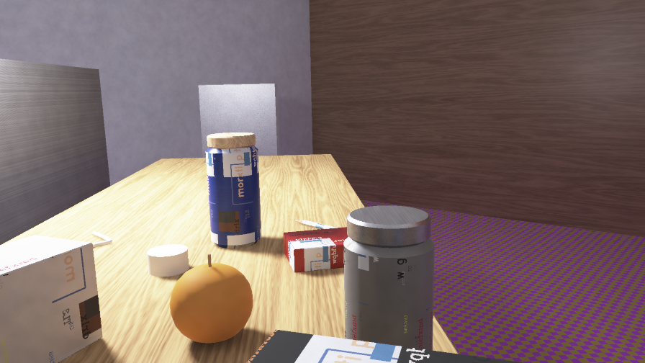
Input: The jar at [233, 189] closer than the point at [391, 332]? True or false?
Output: false
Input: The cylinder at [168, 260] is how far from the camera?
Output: 53.5 centimeters, roughly.
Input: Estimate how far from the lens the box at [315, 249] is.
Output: Approximately 54.2 centimeters.
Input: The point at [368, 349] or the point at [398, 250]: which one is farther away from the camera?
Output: Looks like the point at [398, 250].
